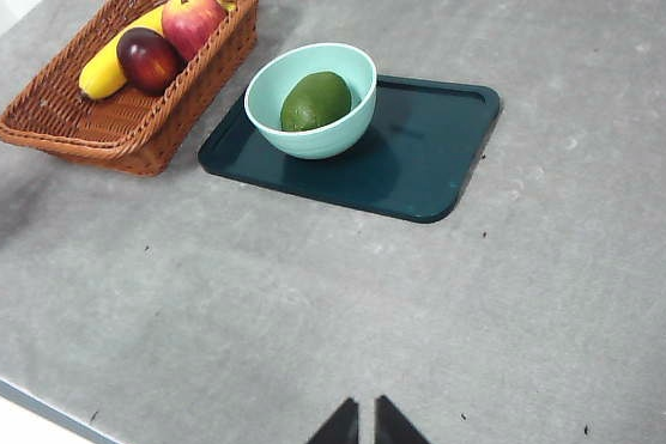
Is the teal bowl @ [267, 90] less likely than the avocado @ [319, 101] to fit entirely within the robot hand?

yes

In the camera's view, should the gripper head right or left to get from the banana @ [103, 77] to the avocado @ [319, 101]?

right

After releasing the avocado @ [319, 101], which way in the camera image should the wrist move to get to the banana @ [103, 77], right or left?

left

